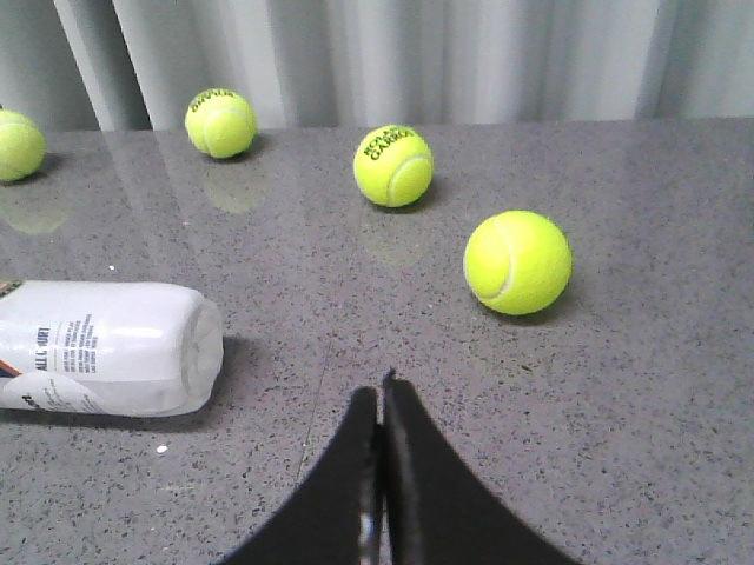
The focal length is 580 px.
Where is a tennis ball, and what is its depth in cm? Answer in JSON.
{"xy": [516, 258], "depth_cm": 34.7}
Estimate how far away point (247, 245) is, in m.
0.475
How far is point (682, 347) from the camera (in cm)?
35.1
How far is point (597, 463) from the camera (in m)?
0.292
